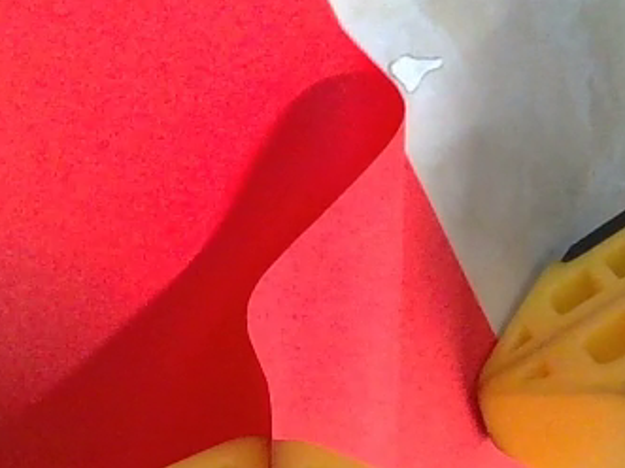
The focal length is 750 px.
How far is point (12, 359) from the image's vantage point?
0.086 m

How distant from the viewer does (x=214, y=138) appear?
0.108 metres

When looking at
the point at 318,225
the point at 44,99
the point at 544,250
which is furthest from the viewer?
the point at 544,250

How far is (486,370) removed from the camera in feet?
0.496

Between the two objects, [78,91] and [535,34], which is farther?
[535,34]

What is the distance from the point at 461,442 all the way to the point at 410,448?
0.016 meters

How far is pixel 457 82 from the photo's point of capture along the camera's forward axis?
6.02 inches

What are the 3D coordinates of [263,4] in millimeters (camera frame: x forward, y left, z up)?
(117, 8, 36)

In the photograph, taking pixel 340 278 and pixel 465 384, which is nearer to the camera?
pixel 340 278

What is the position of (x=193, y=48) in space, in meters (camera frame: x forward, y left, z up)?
(0.106, 0.017, 0.027)

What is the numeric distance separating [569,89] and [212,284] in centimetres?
12.0

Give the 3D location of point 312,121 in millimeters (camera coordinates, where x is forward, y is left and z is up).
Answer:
(121, 0, 18)

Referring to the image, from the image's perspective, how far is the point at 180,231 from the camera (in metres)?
0.103

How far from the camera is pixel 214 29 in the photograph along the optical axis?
0.109m

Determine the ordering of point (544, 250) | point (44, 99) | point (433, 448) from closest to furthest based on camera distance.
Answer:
point (44, 99) < point (433, 448) < point (544, 250)

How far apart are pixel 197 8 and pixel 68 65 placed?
0.078 feet

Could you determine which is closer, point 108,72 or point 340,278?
point 108,72

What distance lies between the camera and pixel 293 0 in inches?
4.77

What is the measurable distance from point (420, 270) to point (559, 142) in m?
0.064

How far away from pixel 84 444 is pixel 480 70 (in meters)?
0.111

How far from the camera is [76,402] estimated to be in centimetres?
9.2

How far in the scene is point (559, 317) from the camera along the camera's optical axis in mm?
149

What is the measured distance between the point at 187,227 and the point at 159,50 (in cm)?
2.5
